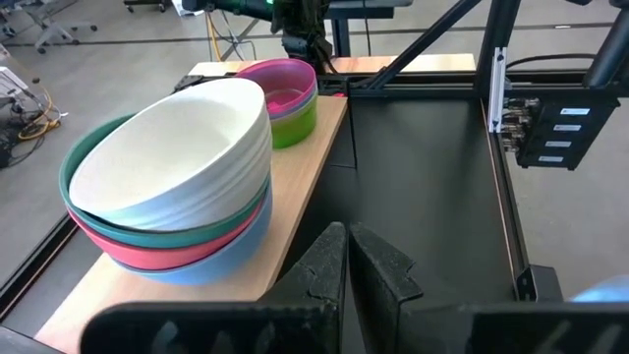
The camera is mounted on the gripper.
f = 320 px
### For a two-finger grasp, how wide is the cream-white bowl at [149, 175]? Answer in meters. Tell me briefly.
The span of the cream-white bowl at [149, 175] from edge to edge is 0.132 m.

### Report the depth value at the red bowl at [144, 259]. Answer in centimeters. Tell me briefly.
The distance from the camera to the red bowl at [144, 259] is 20.7 cm.

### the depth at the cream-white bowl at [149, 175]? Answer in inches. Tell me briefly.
The cream-white bowl at [149, 175] sits 9.7 in from the camera.

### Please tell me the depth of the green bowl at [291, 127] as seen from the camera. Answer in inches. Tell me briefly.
The green bowl at [291, 127] appears at a camera distance of 14.9 in.

